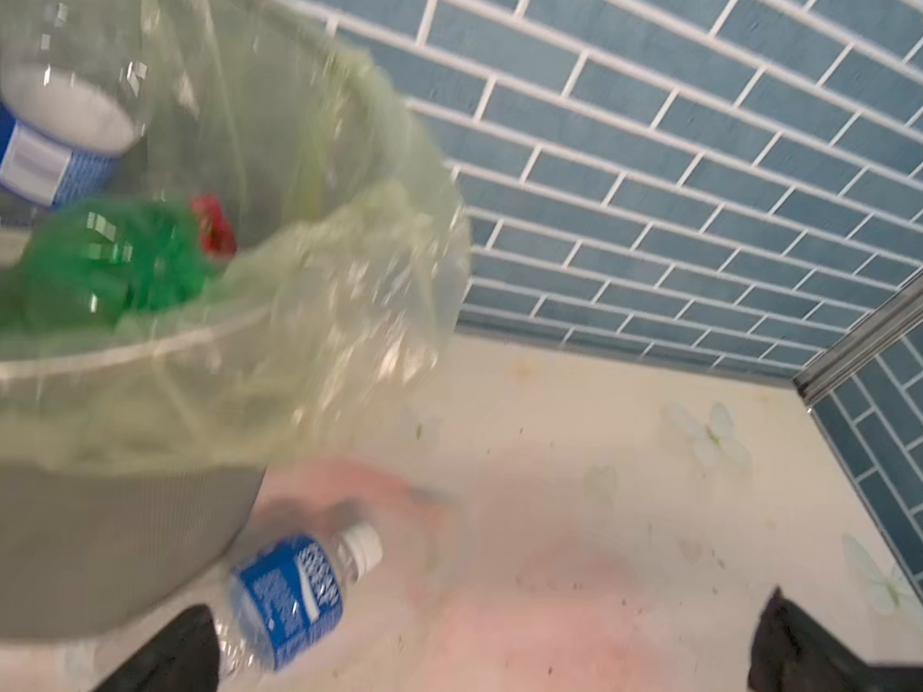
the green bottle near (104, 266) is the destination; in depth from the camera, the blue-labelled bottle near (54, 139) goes closer
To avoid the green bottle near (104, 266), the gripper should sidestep right.
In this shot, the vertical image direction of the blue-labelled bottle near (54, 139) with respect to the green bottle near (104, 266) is up.
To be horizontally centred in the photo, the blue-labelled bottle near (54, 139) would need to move right.
